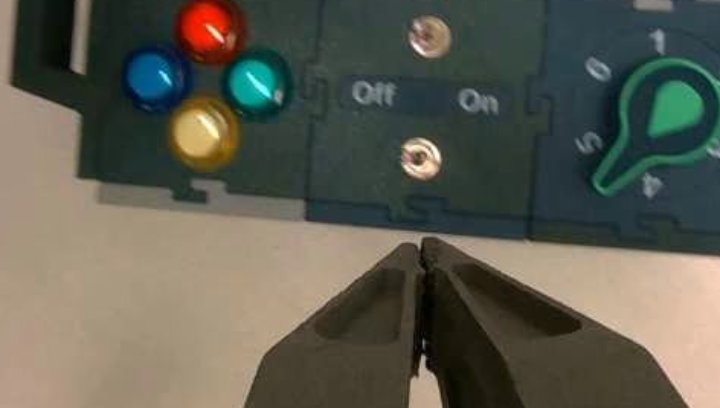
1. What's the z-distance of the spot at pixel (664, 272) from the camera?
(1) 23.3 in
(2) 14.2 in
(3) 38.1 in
(2)
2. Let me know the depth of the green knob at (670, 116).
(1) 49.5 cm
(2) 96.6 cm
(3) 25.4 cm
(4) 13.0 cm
(3)
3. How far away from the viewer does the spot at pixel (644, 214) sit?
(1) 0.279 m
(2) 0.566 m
(1)
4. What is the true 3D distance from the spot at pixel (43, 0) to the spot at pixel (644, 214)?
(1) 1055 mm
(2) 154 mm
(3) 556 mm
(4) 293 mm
(4)
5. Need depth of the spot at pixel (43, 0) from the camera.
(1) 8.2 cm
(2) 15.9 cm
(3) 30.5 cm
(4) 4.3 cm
(3)
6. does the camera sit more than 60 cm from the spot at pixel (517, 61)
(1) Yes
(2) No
(2)
